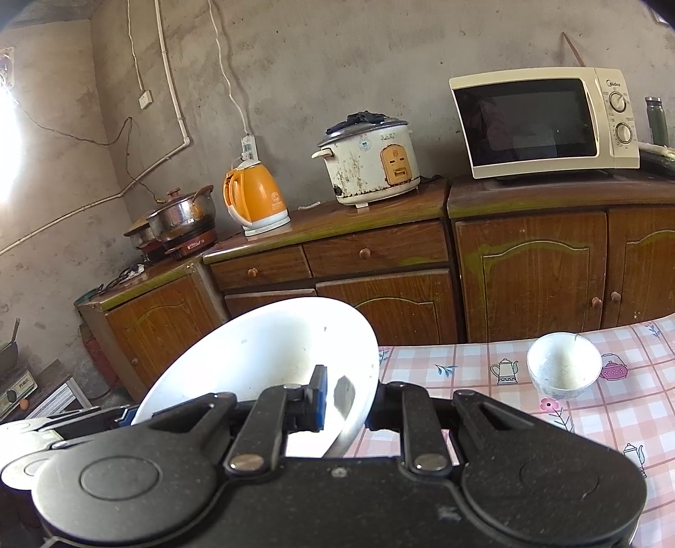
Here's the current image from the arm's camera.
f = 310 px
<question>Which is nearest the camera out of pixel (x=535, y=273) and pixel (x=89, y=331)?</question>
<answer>pixel (x=535, y=273)</answer>
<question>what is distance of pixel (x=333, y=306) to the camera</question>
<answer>approx. 15.8 cm</answer>
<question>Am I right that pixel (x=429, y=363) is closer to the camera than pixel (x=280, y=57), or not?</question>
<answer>yes</answer>
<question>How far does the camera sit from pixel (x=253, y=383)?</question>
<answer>approx. 17.6 cm</answer>
